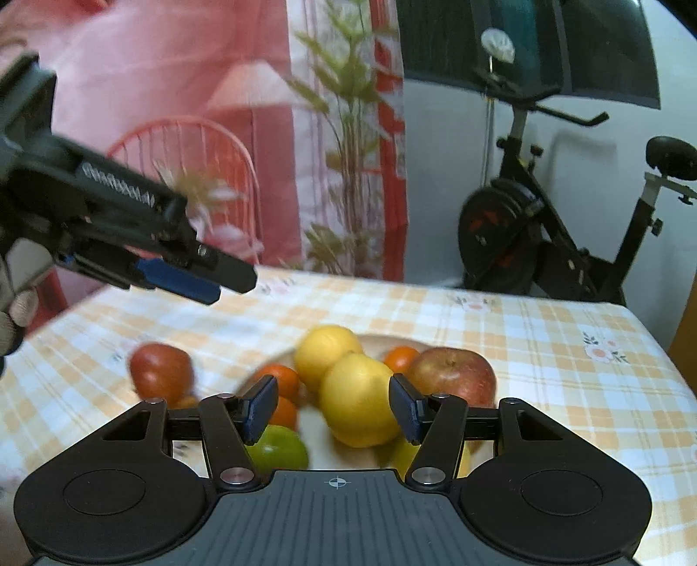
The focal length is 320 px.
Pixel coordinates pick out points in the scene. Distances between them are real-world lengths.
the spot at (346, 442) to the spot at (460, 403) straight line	0.121 meters
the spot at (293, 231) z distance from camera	0.854 meters
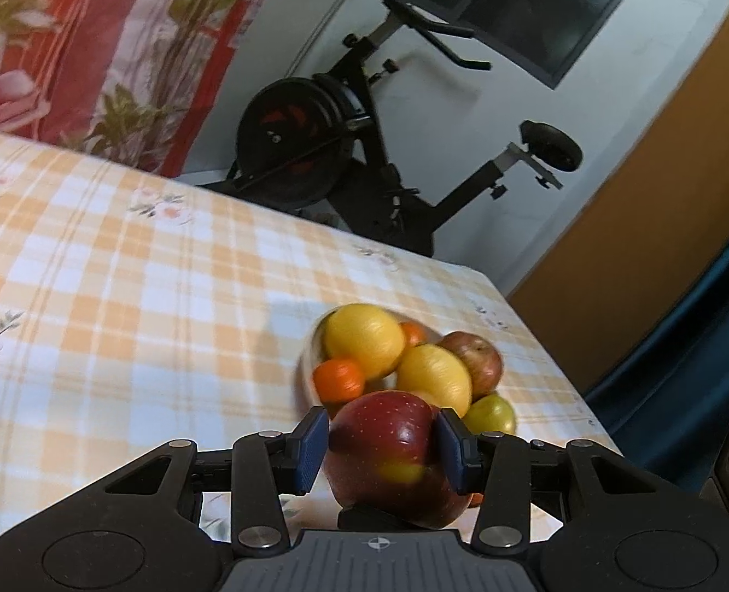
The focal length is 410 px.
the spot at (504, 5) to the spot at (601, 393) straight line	1.437 meters
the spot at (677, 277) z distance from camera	0.720 meters
